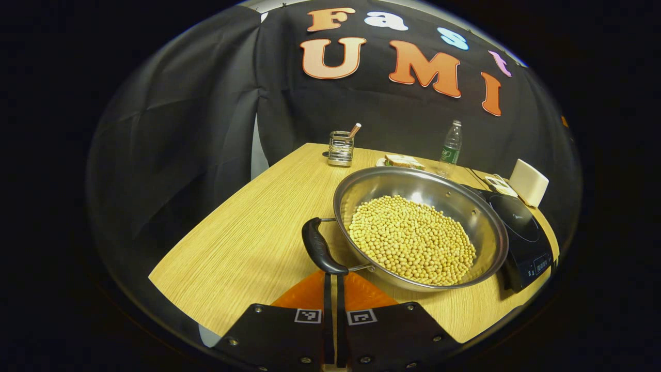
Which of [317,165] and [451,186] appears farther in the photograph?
[317,165]

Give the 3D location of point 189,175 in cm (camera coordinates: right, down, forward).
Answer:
(-56.1, -5.8, 47.2)

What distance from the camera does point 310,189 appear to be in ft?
1.23

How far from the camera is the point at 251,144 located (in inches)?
28.71

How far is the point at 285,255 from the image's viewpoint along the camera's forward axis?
0.21m

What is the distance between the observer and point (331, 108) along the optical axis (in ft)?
2.43

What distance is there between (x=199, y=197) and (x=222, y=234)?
497 mm

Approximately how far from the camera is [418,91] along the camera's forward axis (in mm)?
560

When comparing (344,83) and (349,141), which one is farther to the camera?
(344,83)

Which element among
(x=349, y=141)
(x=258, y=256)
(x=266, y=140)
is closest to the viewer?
(x=258, y=256)

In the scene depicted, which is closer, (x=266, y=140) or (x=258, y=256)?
(x=258, y=256)

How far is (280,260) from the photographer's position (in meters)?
0.20

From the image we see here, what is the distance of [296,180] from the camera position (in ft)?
1.33

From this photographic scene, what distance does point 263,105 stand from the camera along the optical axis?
2.336ft

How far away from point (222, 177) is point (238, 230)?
540 millimetres

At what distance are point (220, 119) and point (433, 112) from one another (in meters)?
0.97

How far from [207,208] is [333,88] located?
87.1 centimetres

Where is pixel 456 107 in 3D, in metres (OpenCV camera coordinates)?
(0.600, -0.436, 0.520)

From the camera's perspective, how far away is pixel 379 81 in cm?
59.0

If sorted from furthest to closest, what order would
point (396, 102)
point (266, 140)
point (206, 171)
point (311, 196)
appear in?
point (266, 140) → point (396, 102) → point (206, 171) → point (311, 196)

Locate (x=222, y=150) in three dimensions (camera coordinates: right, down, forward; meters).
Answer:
(-0.480, -0.192, 0.601)

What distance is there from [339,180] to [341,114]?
505 millimetres

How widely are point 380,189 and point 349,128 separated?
1.859 feet
